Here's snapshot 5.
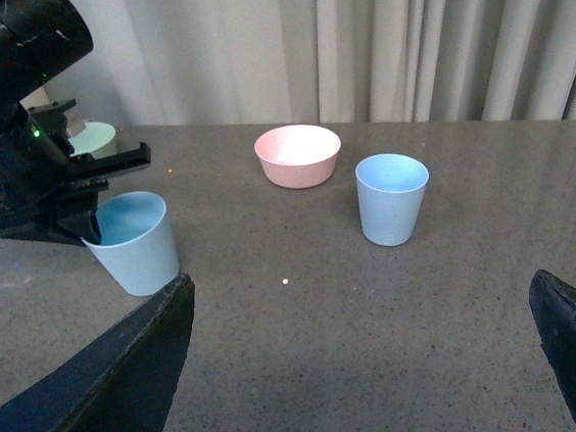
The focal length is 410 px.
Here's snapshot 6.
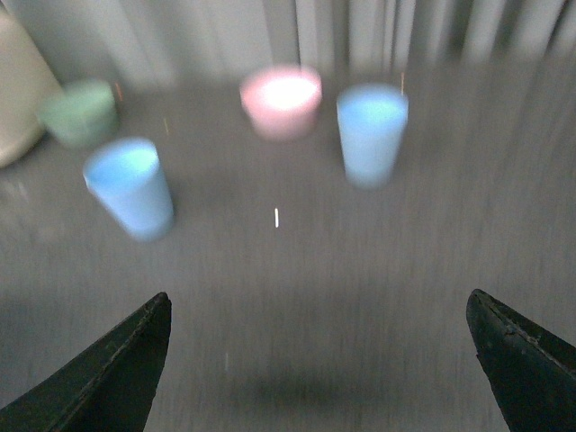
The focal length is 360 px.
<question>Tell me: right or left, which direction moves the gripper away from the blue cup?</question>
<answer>right</answer>
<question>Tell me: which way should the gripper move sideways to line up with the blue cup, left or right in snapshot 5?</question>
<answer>right</answer>
